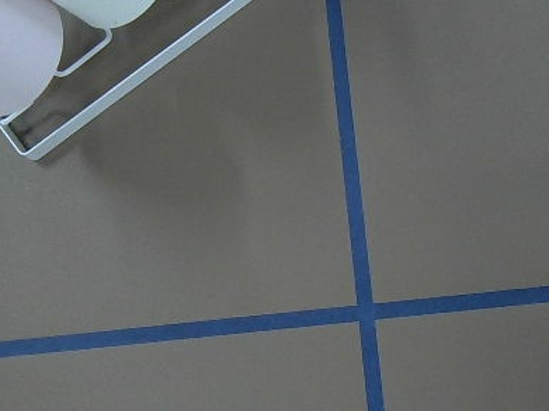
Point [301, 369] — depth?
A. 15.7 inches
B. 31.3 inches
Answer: A
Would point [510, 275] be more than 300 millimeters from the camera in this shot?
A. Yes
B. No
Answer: A
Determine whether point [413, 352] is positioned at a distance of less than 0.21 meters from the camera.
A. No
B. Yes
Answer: A
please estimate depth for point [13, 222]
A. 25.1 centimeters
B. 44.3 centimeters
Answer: B
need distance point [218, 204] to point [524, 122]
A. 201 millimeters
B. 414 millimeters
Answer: A
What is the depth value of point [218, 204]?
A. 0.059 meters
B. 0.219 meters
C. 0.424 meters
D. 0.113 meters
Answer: C
